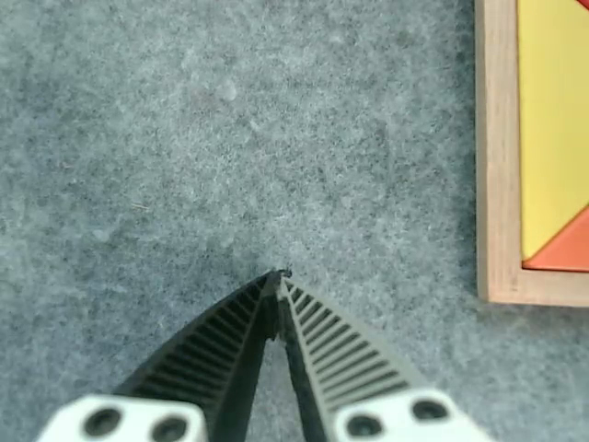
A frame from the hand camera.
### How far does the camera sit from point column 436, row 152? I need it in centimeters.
13.7 cm

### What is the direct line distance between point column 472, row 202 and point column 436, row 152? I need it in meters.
0.020 m

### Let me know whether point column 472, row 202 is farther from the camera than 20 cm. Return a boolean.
False

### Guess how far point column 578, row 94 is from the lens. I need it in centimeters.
12.5 cm

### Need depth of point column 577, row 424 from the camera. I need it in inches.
4.9 in

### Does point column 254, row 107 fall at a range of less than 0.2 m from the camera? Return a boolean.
True

